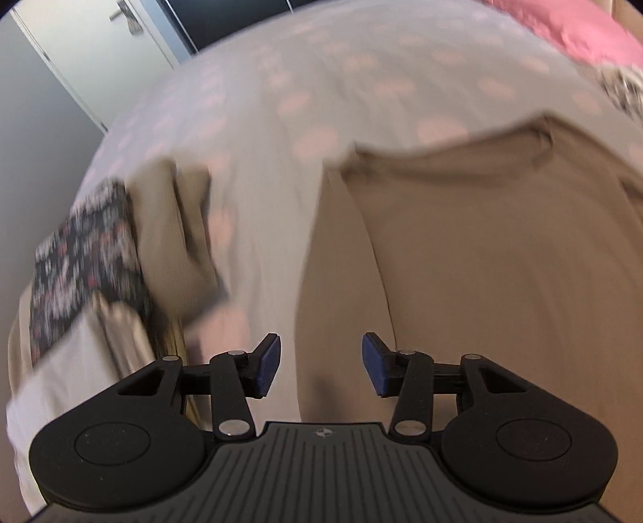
Input: Quick one: the surface at <504, 70> or the surface at <436, 266>, which is farther out from the camera?
Output: the surface at <504, 70>
Input: Which one is more distant from the lens: the surface at <367, 266> or the surface at <93, 202>?
Output: the surface at <93, 202>
Input: what depth is the surface at <330, 198> at
Output: roughly 340 mm
